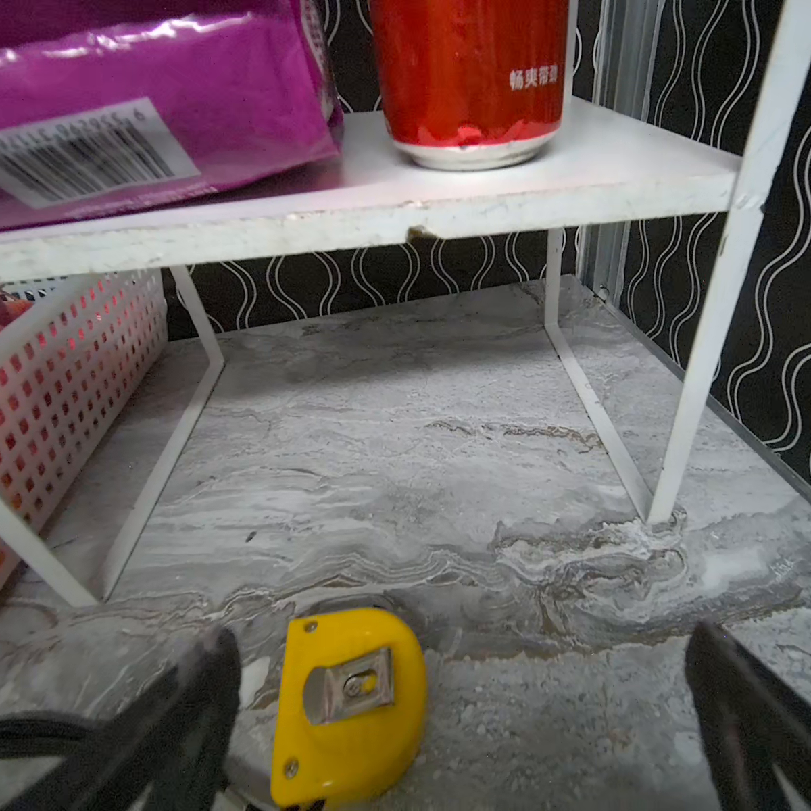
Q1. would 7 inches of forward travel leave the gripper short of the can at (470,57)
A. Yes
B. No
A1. B

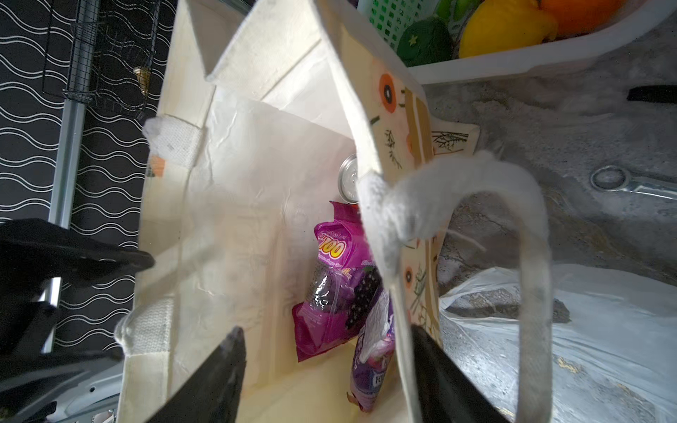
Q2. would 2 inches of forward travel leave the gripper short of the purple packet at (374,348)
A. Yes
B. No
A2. A

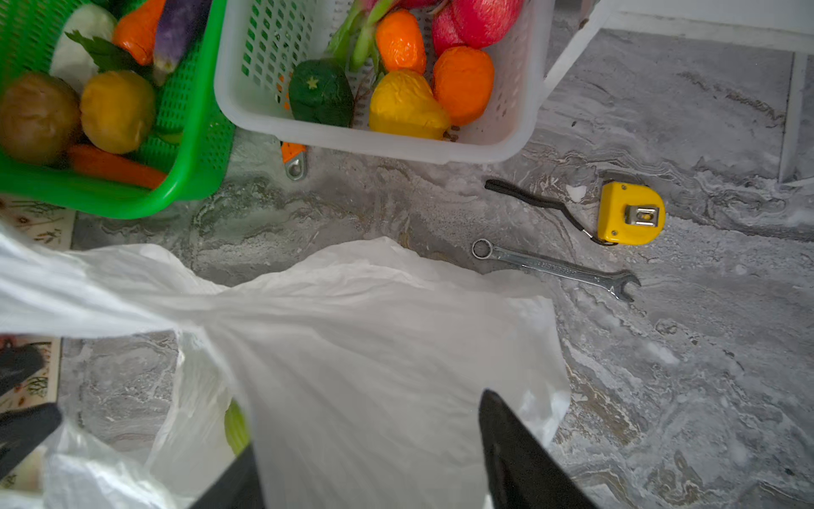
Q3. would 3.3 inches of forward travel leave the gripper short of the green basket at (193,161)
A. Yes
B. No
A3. A

